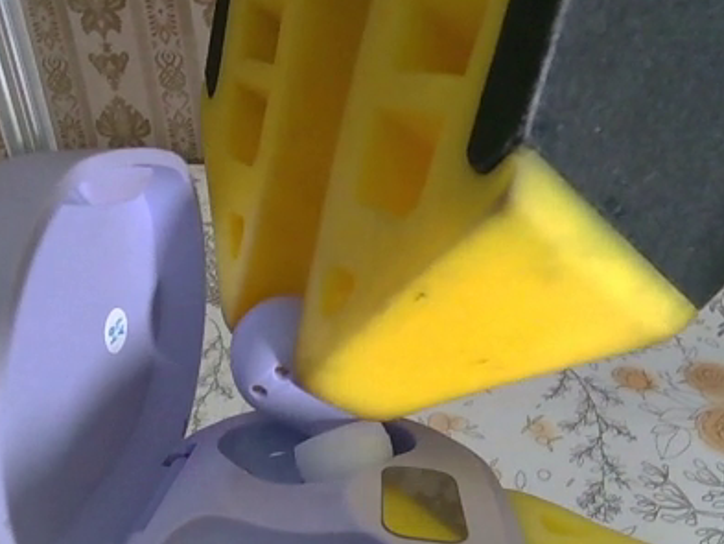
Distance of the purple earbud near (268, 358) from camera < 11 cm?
Yes.
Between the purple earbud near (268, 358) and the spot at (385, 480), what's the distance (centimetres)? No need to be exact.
2 cm.
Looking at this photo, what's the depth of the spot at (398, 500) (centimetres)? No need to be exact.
7 cm.
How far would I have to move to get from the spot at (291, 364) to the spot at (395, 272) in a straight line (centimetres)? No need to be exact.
2 cm.
